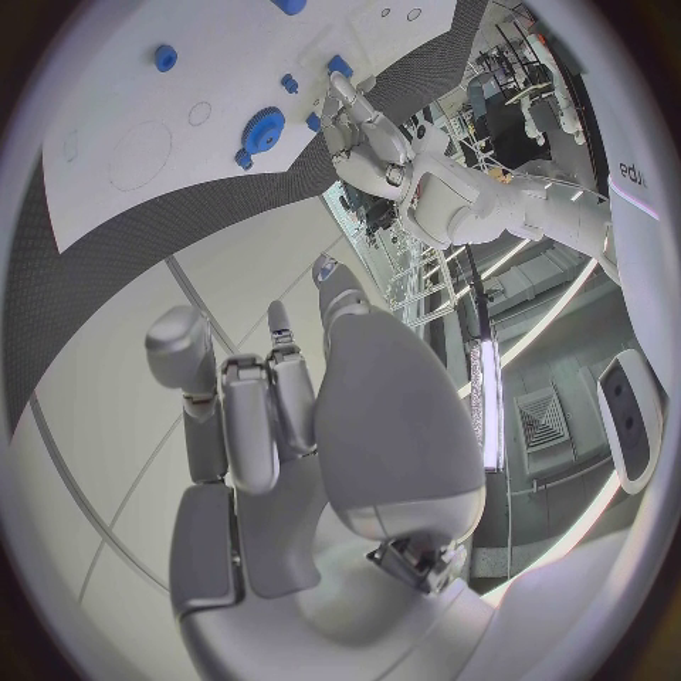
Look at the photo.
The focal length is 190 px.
Depth of point 216,179 from the viewer?
a: 100.7 centimeters
b: 21.1 centimeters
c: 35.5 centimeters
d: 59.8 centimeters
b: 21.1 centimeters
How far is point 216,179 away from point 480,392?
a: 81.5 centimeters
b: 39.3 centimeters
c: 169.1 centimeters
a: 81.5 centimeters
distance from camera to point 229,163?
a: 42.0 centimeters
b: 20.3 centimeters
c: 29.2 centimeters
d: 60.3 centimeters
b: 20.3 centimeters
